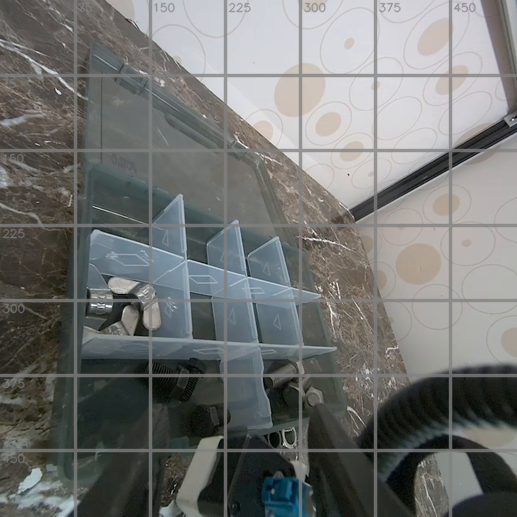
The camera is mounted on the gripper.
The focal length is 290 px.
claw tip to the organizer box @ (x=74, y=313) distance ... 0.13 metres
